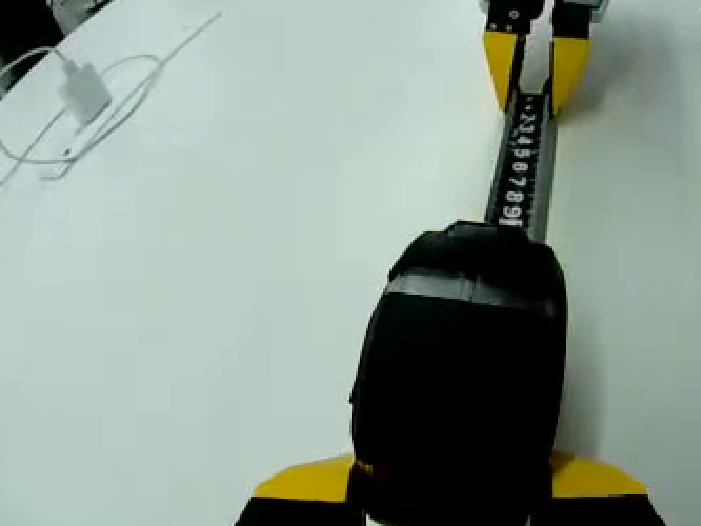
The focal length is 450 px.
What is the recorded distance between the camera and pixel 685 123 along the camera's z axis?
0.687ft

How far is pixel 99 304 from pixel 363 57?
0.256m

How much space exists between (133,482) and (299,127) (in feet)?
0.751

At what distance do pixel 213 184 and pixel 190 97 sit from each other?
0.454 feet

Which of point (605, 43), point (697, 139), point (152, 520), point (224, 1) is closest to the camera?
point (152, 520)

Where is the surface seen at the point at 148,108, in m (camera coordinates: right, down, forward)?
(-0.197, -0.139, 0.373)

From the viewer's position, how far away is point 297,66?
0.340 meters

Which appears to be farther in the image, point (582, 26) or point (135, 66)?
point (135, 66)

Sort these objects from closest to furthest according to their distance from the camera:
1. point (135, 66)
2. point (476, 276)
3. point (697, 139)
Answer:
point (476, 276) → point (697, 139) → point (135, 66)

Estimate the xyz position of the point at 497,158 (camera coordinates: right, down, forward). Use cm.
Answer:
(7.4, -5.4, 21.5)

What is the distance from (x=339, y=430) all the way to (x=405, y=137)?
167 millimetres

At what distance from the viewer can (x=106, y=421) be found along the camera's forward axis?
0.194 meters

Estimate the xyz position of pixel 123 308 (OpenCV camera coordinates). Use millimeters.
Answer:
(-133, 26, 234)

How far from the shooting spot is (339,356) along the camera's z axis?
183 mm

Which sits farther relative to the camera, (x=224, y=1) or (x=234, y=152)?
(x=224, y=1)

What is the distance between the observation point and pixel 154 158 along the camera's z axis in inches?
12.36

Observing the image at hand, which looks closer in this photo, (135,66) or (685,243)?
(685,243)

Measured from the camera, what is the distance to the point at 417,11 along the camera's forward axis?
36.1 cm

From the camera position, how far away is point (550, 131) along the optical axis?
221 millimetres

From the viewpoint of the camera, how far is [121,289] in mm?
243

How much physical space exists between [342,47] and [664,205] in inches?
10.93

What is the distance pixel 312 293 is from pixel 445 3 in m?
0.319

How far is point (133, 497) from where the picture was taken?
0.168 metres
